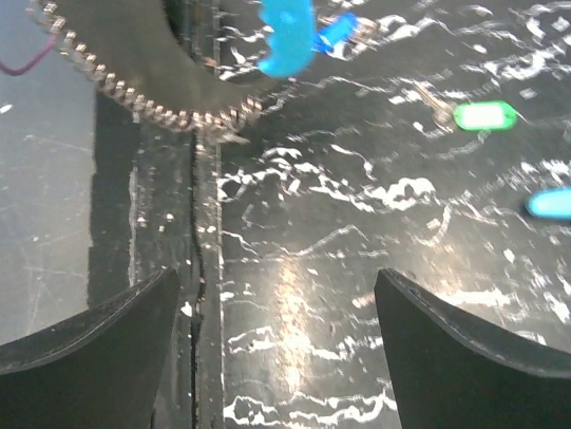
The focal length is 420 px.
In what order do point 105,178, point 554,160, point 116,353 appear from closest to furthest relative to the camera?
point 116,353
point 554,160
point 105,178

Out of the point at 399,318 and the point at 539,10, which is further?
the point at 539,10

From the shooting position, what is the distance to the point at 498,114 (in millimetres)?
362

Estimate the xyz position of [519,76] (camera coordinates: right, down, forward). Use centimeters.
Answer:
(20.7, -12.2, 36.8)

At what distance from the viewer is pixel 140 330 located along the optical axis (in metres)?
0.11

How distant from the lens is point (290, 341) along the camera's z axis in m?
0.37

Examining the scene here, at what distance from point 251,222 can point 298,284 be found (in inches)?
2.97

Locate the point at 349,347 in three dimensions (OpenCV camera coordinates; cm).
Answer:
(5.6, 11.6, 35.9)

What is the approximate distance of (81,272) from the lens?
1.437ft

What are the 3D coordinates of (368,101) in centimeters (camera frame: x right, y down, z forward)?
(7.9, -10.7, 39.7)

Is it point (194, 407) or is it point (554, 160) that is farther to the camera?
point (194, 407)

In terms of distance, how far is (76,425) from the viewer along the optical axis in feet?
0.24

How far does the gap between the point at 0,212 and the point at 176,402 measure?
309 mm

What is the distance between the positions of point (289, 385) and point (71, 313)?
9.67 inches

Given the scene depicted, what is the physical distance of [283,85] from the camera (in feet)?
1.38

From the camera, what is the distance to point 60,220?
0.46m

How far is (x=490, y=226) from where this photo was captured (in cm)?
35.1

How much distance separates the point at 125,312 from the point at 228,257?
11.95 inches

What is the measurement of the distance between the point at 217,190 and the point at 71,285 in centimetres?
19.2

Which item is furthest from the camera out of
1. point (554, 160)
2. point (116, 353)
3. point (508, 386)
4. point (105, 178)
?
point (105, 178)

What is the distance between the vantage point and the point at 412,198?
1.215ft

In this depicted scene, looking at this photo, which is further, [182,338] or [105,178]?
[105,178]

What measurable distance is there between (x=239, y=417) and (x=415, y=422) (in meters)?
0.30
